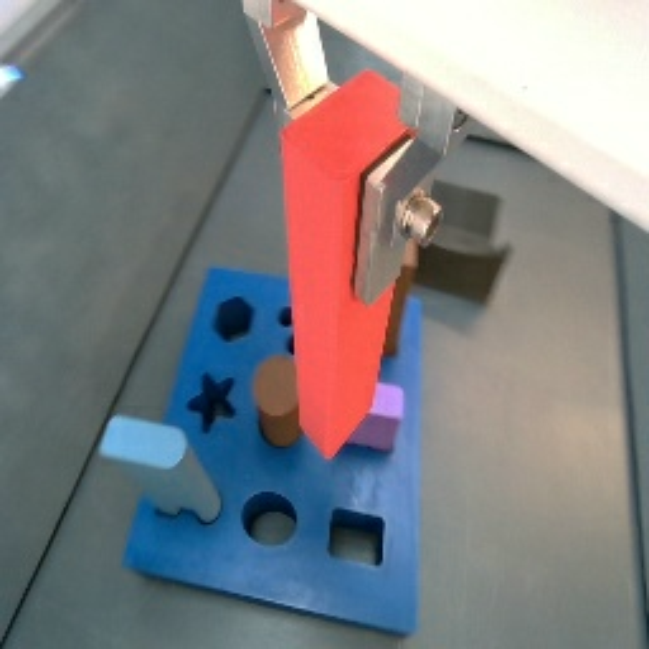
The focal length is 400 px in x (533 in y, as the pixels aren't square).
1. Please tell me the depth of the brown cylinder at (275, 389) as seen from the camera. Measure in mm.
314 mm.
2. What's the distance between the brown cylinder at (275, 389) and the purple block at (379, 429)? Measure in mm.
87 mm.
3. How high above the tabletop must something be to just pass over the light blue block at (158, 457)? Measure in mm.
151 mm.
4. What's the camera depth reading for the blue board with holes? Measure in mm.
363 mm.
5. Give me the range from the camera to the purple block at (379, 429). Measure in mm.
320 mm.
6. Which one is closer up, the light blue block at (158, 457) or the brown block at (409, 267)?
The light blue block.
